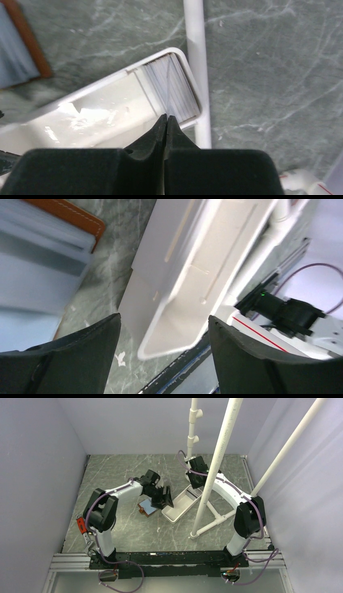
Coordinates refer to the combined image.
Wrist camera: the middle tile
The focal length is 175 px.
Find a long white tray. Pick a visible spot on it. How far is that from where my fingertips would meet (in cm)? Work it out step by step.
Where the fingertips would meet: at (163, 318), depth: about 14.9 cm
Long white tray: at (190, 272), depth: about 22.8 cm
Ahead = object depth - fingertip depth = 22.8 - 14.9 = 7.9 cm
Right of the fingertips: about 3.2 cm
Down from the fingertips: about -5.0 cm
Distance = sqrt(ahead^2 + right^2 + down^2) = sqrt(7.9^2 + 3.2^2 + (-5.0)^2) = 9.9 cm
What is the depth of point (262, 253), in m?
0.320
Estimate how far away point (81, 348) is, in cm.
8.6
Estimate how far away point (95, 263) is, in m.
0.153
